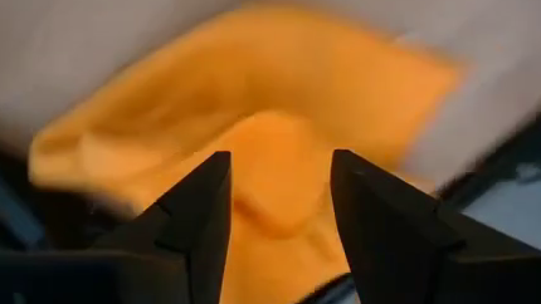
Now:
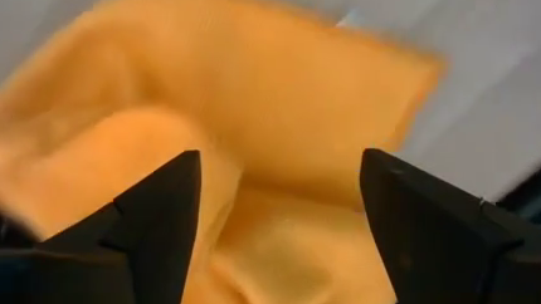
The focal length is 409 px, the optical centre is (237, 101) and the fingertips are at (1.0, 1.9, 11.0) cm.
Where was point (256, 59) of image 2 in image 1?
[335, 68]
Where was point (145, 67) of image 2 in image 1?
[248, 77]
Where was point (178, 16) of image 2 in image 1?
[275, 37]
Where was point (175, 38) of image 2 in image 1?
[273, 54]
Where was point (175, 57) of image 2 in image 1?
[273, 69]
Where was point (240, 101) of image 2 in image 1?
[320, 99]
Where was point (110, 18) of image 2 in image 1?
[220, 38]
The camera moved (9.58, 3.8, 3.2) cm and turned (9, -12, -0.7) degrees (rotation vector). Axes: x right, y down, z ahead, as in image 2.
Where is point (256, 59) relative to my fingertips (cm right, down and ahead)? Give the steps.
Same point in image 1: (335, 68)
Lens distortion: small
Without the rotation = (335, 68) rotated by (-9, 12, 0.7) degrees = (432, 134)
Shift in x = 432 − 256 = 176 px
Pixels from centre = 432 − 237 = 195 px
Depth = (focal length × move right − pixels from centre × move ahead) ÷ shift = (409 × 9.58 − 195 × 3.2) ÷ 176 = (3918.22 − 624) ÷ 176 = 3294.22 ÷ 176 = 18.7 cm
Right of the camera = (x − centre x) × depth ÷ focal length = (256 − 237) × 18.7 ÷ 409 = 0.9 cm
Down from the camera = (y − centre y) × depth ÷ focal length = (59 − 101) × 18.7 ÷ 409 = -1.9 cm
Offset = (right, down, depth) − fingertips = (0.9, -1.9, 18.7) − (1.0, 1.9, 11.0) = (-0.1, -3.8, 7.7) cm
Is that point where the fingertips would close? no
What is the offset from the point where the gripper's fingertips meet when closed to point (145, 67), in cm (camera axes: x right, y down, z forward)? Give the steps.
Same point in image 1: (248, 77)
Lens distortion: small
Without the rotation = (248, 77) rotated by (-9, 12, 0.7) degrees = (336, 143)
Shift in x = 336 − 145 = 191 px
Pixels from centre = 336 − 237 = 99 px
Depth = (focal length × move right − pixels from centre × move ahead) ÷ shift = (409 × 9.58 − 99 × 3.2) ÷ 191 = (3918.22 − 316.8) ÷ 191 = 3601.42 ÷ 191 = 18.9 cm
Right of the camera = (x − centre x) × depth ÷ focal length = (145 − 237) × 18.9 ÷ 409 = -4.3 cm
Down from the camera = (y − centre y) × depth ÷ focal length = (67 − 101) × 18.9 ÷ 409 = -1.6 cm
Offset = (right, down, depth) − fingertips = (-4.3, -1.6, 18.9) − (1.0, 1.9, 11.0) = (-5.3, -3.5, 7.9) cm
Is that point where the fingertips would close? no
